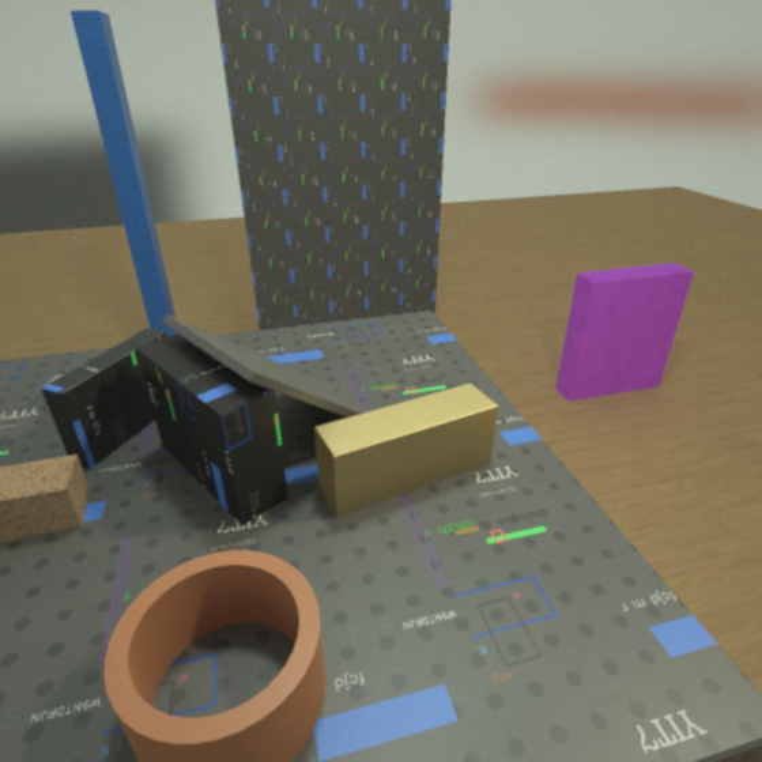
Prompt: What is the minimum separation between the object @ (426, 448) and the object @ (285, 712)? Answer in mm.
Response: 79 mm.

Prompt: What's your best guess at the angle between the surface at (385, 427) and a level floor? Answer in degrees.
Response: 0°.

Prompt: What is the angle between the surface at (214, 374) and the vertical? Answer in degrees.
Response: 90°.

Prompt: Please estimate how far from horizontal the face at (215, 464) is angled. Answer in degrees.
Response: 90°.

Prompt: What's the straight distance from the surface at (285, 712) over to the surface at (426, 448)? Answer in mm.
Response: 195 mm.

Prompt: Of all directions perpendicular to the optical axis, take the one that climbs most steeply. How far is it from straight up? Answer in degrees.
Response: 31°.

